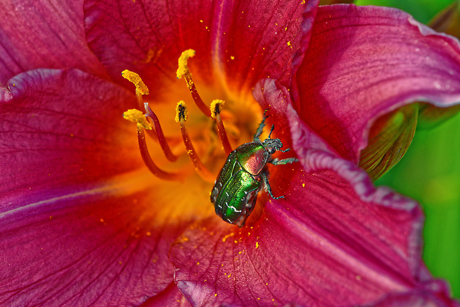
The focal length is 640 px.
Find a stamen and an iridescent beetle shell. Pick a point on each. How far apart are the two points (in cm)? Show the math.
Stamen: pixel (188, 143), depth ≈ 12.0 cm
Iridescent beetle shell: pixel (245, 177), depth ≈ 11.7 cm
Offset in the image plane ≈ 1.2 cm
Depth offset = 12.0 − 11.7 = 0.3 cm
Distance = √(offset in the image plane² + depth offset²) = √(1.2² + 0.3²) = 1.2 cm
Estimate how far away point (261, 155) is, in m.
0.117
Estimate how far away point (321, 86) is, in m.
0.105
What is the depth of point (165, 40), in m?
0.123
